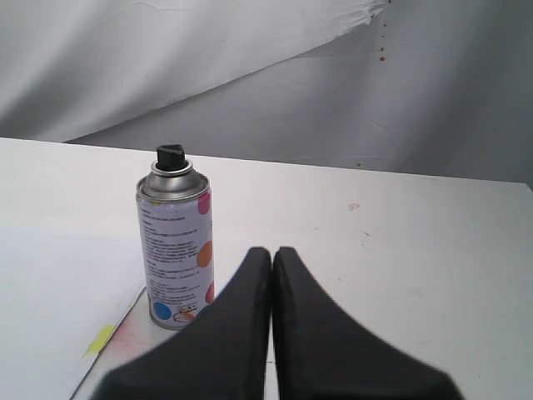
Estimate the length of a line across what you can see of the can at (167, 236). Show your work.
Actual span ~ 5.9 cm
Edges: (141, 238), (211, 235)
Span in pixels = sqrt((211 - 141)**2 + (238 - 235)**2) = 70 px
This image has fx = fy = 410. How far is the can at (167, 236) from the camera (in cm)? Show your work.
Depth = focal length * actual span / span in pixels = 410 * 5.9 / 70 = 34.6 cm
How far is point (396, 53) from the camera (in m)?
0.864
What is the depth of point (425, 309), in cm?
40.1
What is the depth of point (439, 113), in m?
0.909
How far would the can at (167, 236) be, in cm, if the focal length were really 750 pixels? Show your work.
Depth = focal length * actual span / span in pixels = 750 * 5.9 / 70 = 63.2 cm
